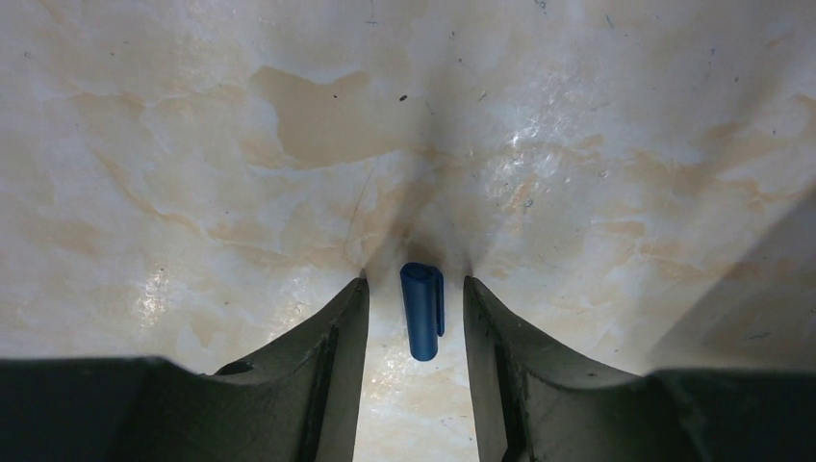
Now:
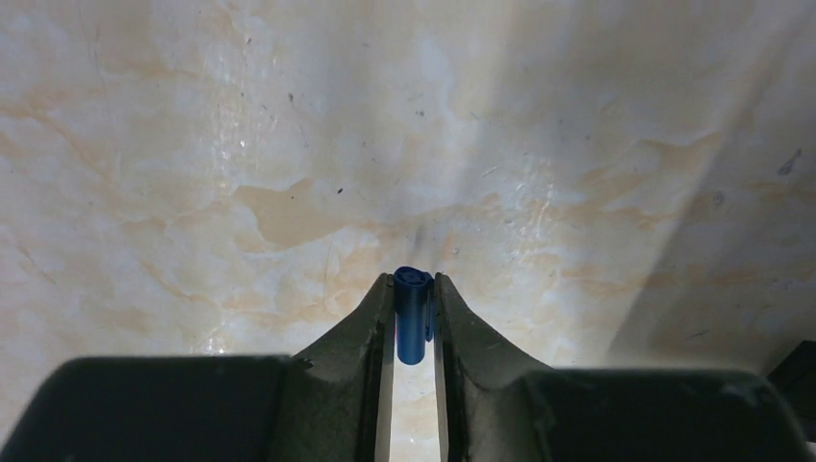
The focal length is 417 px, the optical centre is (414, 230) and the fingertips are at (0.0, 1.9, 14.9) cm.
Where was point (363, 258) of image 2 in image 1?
[409, 195]
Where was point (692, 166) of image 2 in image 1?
out of view
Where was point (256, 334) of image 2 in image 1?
[247, 276]
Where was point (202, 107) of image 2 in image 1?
out of view
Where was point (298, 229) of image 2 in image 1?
[333, 143]
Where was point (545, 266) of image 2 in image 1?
[625, 236]
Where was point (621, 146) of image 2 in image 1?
[770, 98]
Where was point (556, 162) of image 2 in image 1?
[687, 105]
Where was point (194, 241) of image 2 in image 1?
[183, 138]
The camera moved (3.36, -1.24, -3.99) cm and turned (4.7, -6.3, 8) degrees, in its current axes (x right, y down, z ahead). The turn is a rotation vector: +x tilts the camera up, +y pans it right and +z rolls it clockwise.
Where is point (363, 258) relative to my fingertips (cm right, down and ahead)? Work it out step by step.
Match in image 1: (409, 195)
Lens distortion: small
With the camera's turn undone = (409, 195) rotated by (-4.7, 6.3, -8) degrees = (452, 227)
Shift in x = 452 - 363 = 89 px
Pixels from centre = 452 - 414 = 38 px
Depth = (focal length × move right - pixels from centre × move ahead) / shift = (417 × 3.36 - 38 × (-3.99)) / 89 = (1401.12 - (-151.62)) / 89 = 1552.74 / 89 = 17.4 cm
Right of the camera = (x - centre x) × depth / focal length = (363 - 414) × 17.4 / 417 = -2.1 cm
Down from the camera = (y - centre y) × depth / focal length = (258 - 230) × 17.4 / 417 = 1.2 cm
From the fingertips = (right, down, depth) - fingertips = (-2.1, 1.2, 17.4) - (0.0, 1.9, 14.9) = (-2.1, -0.7, 2.5) cm
Is that point where the fingertips would close? no
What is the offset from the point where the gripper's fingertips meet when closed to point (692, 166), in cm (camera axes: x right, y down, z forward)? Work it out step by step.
Match in image 1: out of view, so can't triangulate
Depth by eye ≈ 15.1 cm
Right of the camera ≈ 10.2 cm
Down from the camera ≈ -2.4 cm
From the fingertips = (right, down, depth) - fingertips = (10.2, -2.4, 15.1) - (0.0, 1.9, 14.9) = (10.2, -4.3, 0.2) cm
Is that point where the fingertips would close? no
